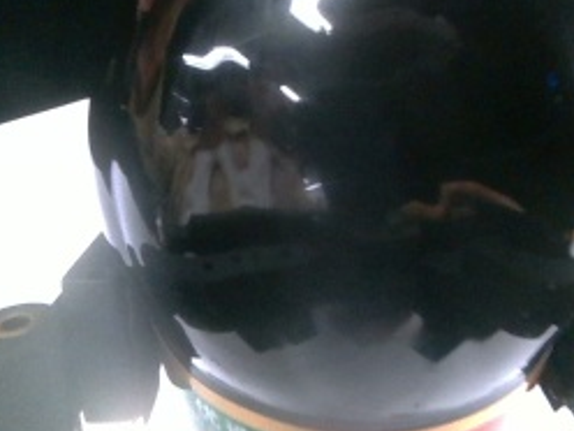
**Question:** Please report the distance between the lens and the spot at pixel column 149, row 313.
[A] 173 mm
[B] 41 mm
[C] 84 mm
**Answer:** [C] 84 mm

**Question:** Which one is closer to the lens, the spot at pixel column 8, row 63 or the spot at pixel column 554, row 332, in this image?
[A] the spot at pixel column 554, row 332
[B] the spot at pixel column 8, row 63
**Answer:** [A] the spot at pixel column 554, row 332

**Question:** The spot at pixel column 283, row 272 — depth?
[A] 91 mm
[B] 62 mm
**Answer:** [B] 62 mm

